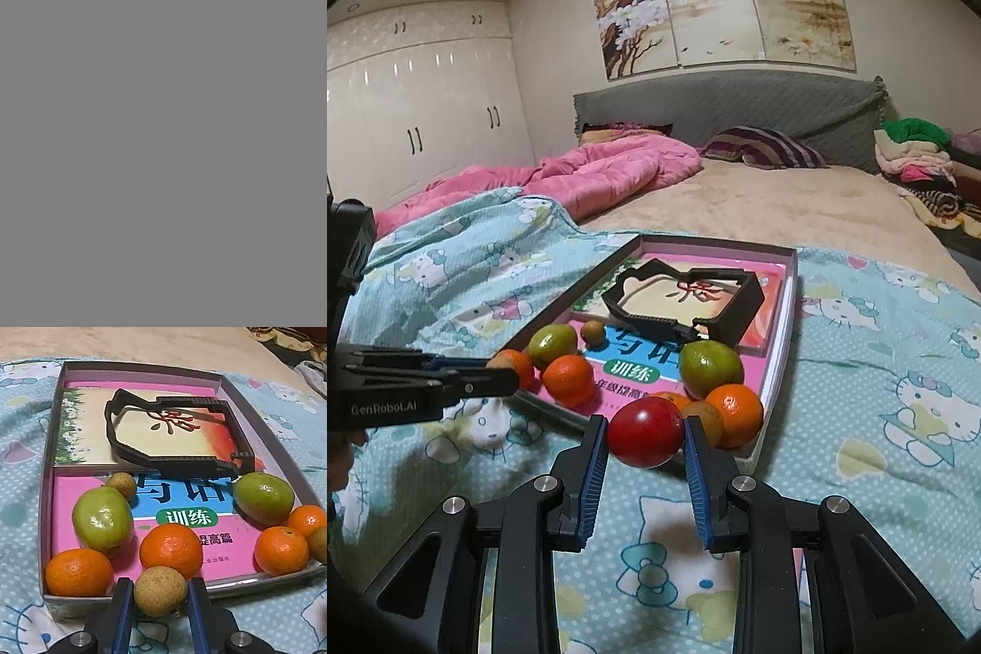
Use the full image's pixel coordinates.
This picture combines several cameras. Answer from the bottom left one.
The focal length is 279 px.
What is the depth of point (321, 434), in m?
0.38
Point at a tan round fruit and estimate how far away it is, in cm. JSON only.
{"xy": [160, 590], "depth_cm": 11.0}
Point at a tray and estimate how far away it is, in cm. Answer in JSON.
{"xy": [57, 602], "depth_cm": 13.1}
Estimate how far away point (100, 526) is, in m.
0.16
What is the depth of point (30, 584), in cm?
15.6
